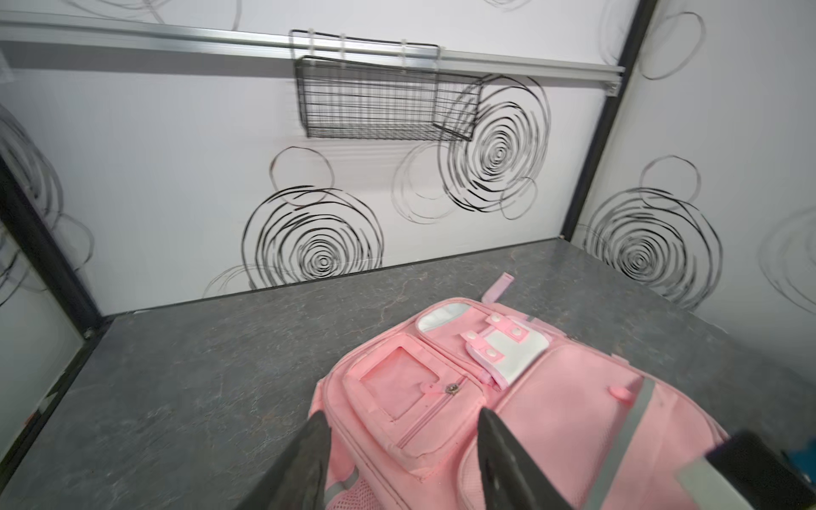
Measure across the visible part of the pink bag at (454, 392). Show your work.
Actual size ~ 39.1 cm
Opposite edges: (315, 392), (679, 392)
Size in the image = 679 - 315 = 364 px
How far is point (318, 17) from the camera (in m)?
0.47
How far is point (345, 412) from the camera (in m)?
0.32
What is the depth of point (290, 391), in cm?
42.2
